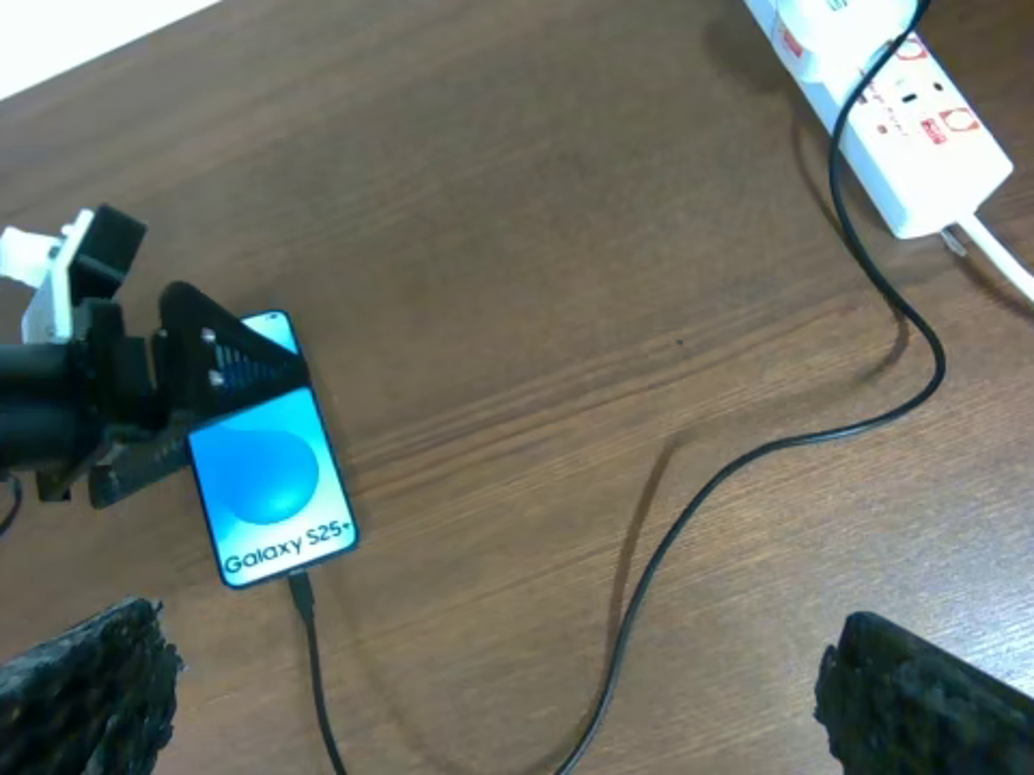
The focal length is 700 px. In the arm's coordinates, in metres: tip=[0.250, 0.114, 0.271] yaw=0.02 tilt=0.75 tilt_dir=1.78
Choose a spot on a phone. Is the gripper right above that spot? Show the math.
Phone: at (278, 513)
Where the gripper would land: (599, 618)
Offset right in the picture ≈ -0.179 m
Offset up in the picture ≈ 0.055 m
Picture right, in the arm's axes = (cos(yaw), sin(yaw)) = (cos(0.02), sin(0.02)) = (1.000, 0.020)
Picture up, in the arm's axes = (-sin(yaw), cos(yaw)) = (-0.020, 1.000)
Move = offset right · picture right + offset up · picture up = -0.179 · (1.000, 0.020) + 0.055 · (-0.020, 1.000) = (-0.180, 0.051) m
Goal = tip + move = (0.250, 0.114) + (-0.180, 0.051) = (0.070, 0.165) m
Distance to move = √((-0.180)² + 0.051²) = 0.187 m
Lined up (within 0.02 m)? 0.187 ≥ 0.02, so no
